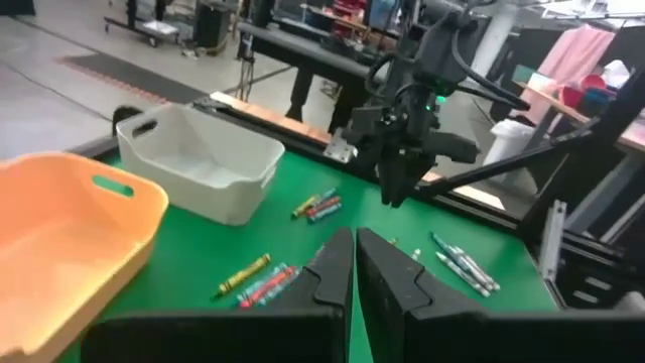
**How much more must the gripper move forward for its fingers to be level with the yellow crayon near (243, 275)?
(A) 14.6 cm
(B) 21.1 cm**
B

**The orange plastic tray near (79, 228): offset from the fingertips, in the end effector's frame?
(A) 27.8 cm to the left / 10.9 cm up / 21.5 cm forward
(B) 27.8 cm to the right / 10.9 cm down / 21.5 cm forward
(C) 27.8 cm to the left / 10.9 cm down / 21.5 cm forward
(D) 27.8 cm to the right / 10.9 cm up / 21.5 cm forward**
C

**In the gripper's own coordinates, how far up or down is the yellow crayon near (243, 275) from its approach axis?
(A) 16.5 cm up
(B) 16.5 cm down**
B

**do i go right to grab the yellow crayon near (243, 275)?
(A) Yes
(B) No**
B

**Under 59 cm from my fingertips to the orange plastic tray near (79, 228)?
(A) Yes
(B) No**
A

